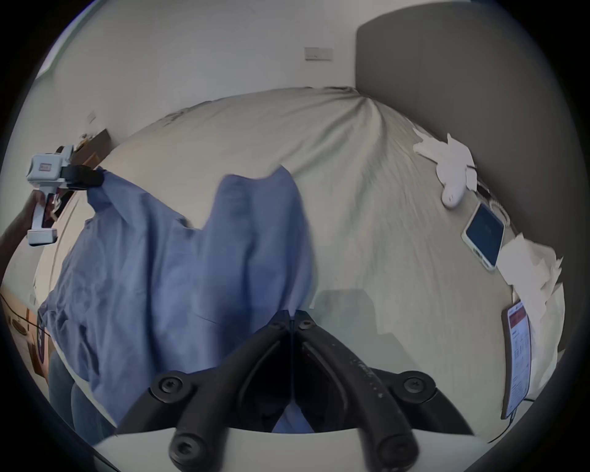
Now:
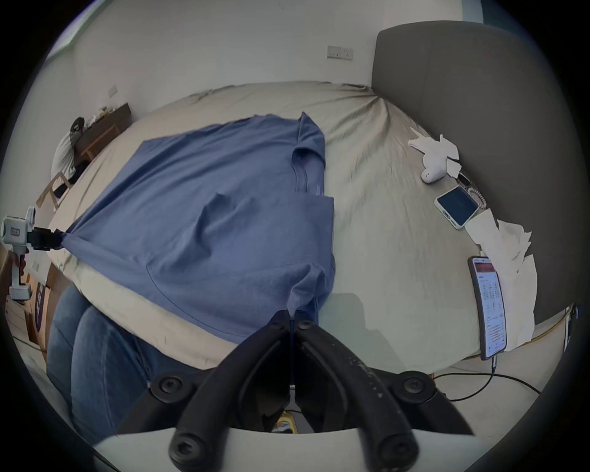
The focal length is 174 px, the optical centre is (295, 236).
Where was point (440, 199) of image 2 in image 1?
[468, 231]
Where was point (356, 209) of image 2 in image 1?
[364, 282]
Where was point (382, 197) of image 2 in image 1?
[400, 249]
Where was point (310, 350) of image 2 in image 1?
on the gripper
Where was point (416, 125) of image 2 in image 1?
[414, 125]
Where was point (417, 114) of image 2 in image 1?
[414, 112]
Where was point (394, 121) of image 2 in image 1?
[389, 123]
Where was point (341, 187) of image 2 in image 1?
[337, 242]
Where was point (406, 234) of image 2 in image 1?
[435, 308]
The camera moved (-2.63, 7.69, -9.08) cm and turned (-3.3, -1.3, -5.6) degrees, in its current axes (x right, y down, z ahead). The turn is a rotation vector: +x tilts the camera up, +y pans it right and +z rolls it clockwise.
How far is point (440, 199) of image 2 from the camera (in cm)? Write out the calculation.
Same point in image 1: (468, 231)
Lens distortion: too large to triangulate
Estimated depth ≈ 24.9 cm
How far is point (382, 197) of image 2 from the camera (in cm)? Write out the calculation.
Same point in image 1: (400, 249)
Lens distortion: too large to triangulate
Estimated depth ≈ 25.0 cm
